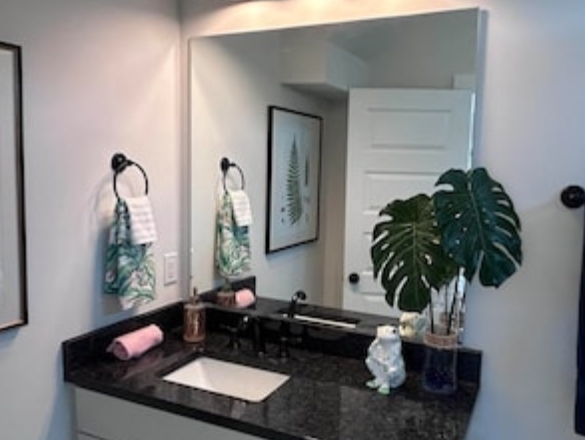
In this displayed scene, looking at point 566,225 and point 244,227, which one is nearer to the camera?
point 566,225

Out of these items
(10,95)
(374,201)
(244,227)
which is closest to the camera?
(10,95)

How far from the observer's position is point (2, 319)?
1.51 metres

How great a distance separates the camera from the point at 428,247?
1.55 meters

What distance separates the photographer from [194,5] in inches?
80.5

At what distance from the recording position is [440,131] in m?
1.67

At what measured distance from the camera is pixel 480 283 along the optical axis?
62.0 inches

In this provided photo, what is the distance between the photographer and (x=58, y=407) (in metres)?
1.72

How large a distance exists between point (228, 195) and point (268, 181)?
0.57 feet

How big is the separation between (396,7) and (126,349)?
1.43 m

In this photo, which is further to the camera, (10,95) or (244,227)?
(244,227)

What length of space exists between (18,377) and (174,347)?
54cm

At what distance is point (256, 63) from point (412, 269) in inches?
38.1

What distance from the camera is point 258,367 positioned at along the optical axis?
1.84m

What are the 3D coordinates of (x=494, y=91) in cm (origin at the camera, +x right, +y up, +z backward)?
(61, 39, -159)

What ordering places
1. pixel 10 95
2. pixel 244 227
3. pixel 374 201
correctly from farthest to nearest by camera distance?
pixel 244 227 > pixel 374 201 > pixel 10 95

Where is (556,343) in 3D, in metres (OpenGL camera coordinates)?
(0.78, -0.36, -1.56)

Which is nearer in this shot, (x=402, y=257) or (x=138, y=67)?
(x=402, y=257)

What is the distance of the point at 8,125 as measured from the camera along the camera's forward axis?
1472 millimetres

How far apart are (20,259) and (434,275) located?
1172 millimetres

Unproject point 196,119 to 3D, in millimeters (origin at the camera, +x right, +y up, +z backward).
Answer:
(-368, 392, -2076)

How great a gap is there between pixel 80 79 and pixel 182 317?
3.18 ft

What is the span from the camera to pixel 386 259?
5.31 ft
